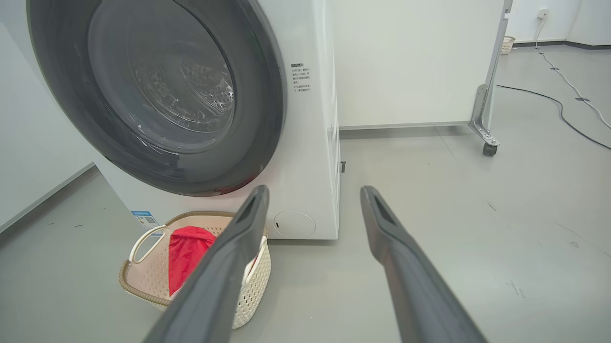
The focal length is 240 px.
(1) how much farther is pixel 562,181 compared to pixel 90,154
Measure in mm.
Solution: approximately 161 millimetres
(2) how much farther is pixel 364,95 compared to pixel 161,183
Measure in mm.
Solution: approximately 451 millimetres
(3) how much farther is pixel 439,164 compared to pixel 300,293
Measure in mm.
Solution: approximately 339 millimetres
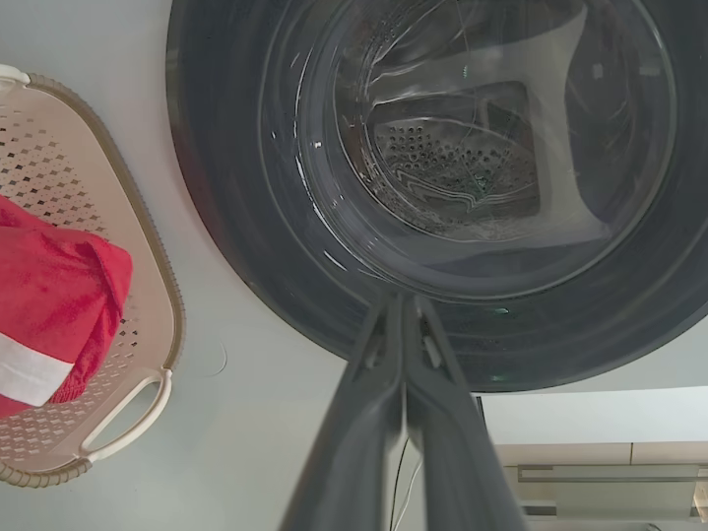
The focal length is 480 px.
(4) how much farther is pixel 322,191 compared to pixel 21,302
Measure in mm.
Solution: approximately 91 millimetres
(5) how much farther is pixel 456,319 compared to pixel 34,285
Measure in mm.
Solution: approximately 106 millimetres
